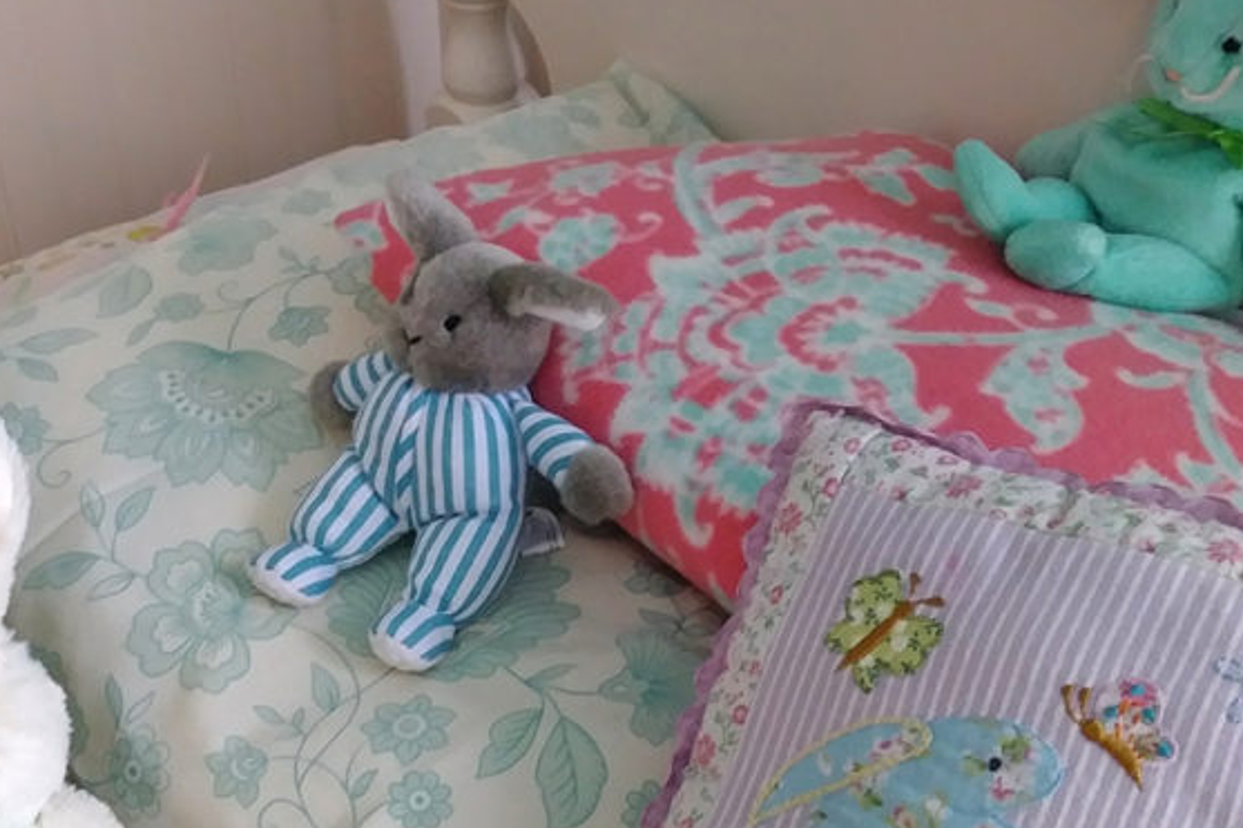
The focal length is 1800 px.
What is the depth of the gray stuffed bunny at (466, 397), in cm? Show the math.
Edge pixels: (548, 265), (384, 664)
True size: about 26.5 cm
Apparent size = sqrt((548 - 384)^2 + (664 - 265)^2) = 431 px
Depth = focal length * true size / apparent size = 1800 * 26.5 / 431 = 110.7 cm
